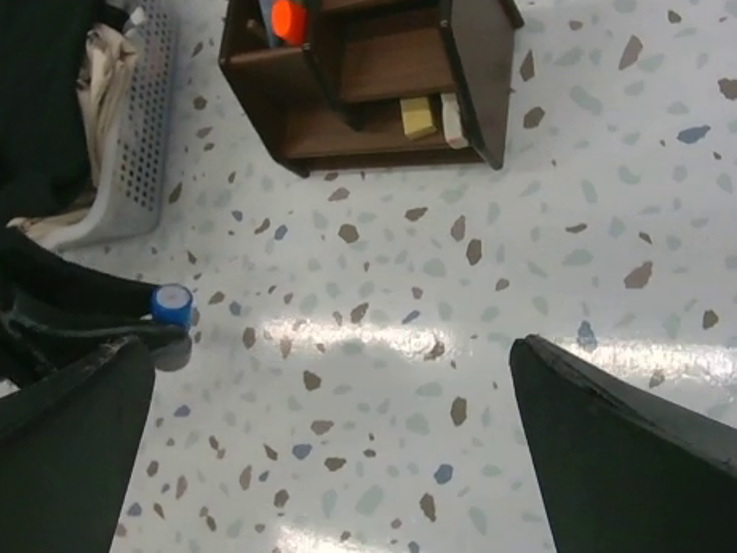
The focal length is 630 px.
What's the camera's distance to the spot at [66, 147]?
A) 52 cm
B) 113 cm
A

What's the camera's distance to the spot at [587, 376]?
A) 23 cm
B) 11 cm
B

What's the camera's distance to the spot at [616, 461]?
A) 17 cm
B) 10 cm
B

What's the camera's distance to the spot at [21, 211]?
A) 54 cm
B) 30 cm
A

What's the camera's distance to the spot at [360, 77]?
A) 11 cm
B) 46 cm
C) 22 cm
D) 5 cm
B

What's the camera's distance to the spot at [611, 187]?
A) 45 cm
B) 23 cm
A

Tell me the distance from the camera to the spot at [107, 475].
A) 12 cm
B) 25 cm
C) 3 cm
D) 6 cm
A

